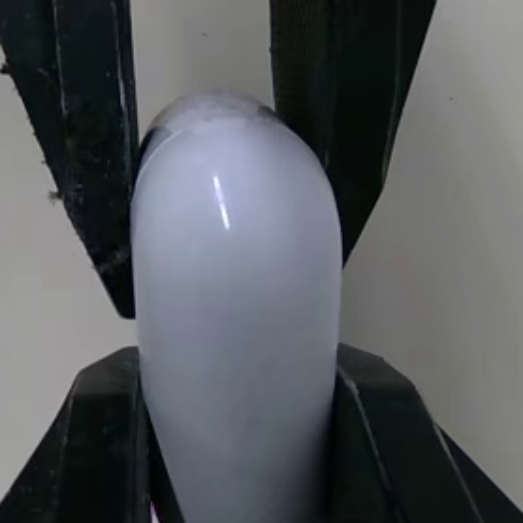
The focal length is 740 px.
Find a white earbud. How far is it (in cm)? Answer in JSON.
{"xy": [234, 209], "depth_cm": 6.7}
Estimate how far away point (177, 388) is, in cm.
7.2
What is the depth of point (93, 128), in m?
0.079
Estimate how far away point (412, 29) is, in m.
0.079
